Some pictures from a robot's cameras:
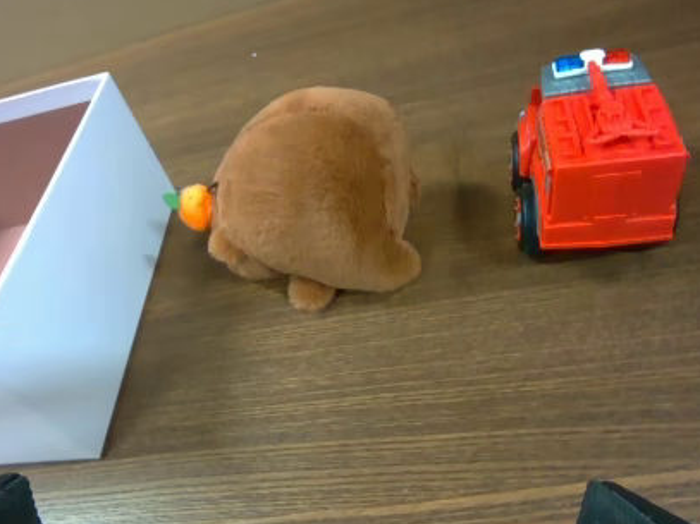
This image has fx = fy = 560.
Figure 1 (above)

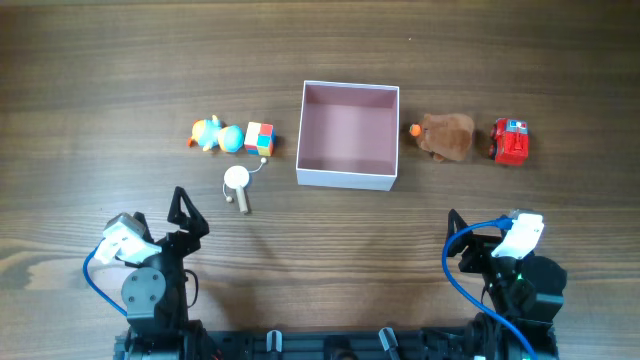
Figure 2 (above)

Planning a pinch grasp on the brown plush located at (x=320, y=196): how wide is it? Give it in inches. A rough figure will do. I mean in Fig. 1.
Approximately 4 in.
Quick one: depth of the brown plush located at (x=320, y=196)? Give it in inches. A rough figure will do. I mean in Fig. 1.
9 in or so.
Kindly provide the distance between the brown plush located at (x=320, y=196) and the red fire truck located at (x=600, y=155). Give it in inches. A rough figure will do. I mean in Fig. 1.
My estimate is 4 in.
